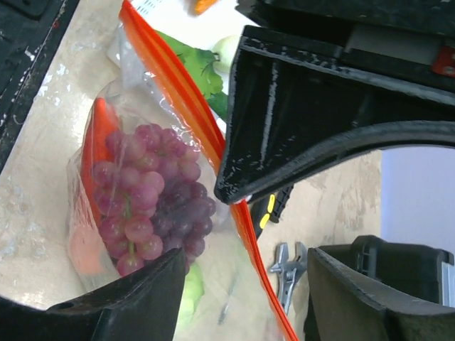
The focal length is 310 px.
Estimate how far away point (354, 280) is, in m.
0.09
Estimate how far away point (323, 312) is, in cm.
10.4
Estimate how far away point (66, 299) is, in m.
0.30
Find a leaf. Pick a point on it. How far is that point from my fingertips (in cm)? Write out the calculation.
Where the fingertips would meet: at (245, 250), depth ≈ 14.6 cm
Leaf: at (200, 60), depth ≈ 40.4 cm
Forward = object depth - fingertip depth = 40.4 - 14.6 = 25.8 cm
Right of the fingertips ≈ -6.4 cm
Down from the fingertips ≈ -18.5 cm
Straight-line distance = √(forward² + right² + down²) = √(25.8² + (-6.4)² + (-18.5)²) = 32.4 cm
